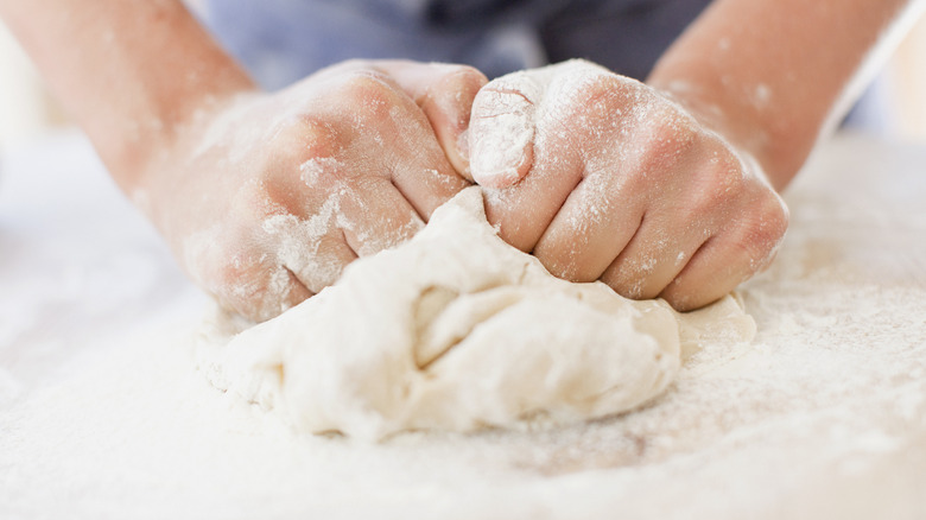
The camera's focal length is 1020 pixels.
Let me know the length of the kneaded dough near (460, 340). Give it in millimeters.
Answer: It comes to about 160 millimeters.
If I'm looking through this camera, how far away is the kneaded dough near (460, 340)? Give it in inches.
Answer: Approximately 11.6 inches.
